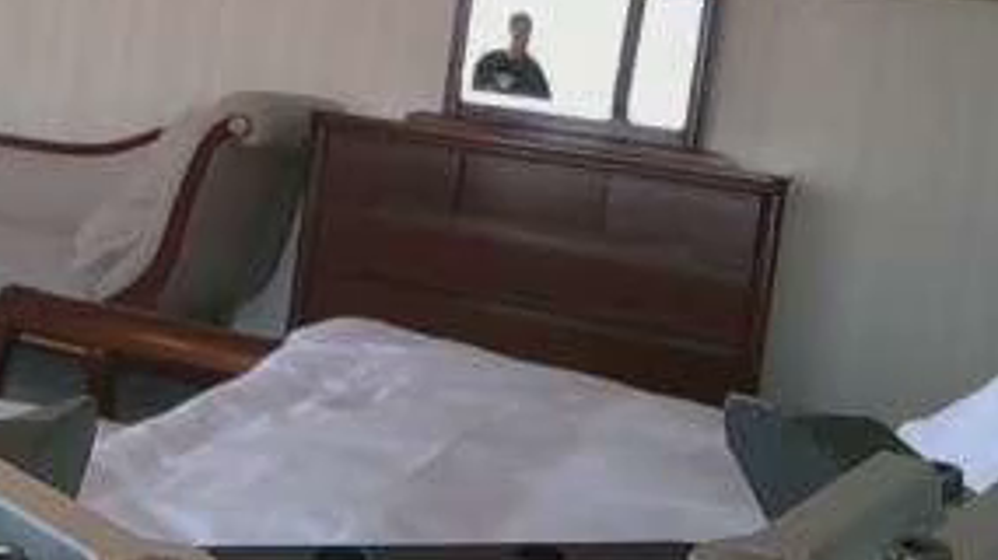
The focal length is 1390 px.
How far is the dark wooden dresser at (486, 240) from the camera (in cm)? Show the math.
True size ~ 112.3 cm
Edge pixels: (305, 211), (772, 288)
Size in pixels = sqrt((772 - 305)**2 + (288 - 211)**2) = 473 px
Distance from the camera = focal length * true size / size in pixels = 1390 * 112.3 / 473 = 330.0 cm
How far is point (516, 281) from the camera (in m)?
3.297
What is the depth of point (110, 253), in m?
3.454
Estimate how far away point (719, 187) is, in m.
3.160
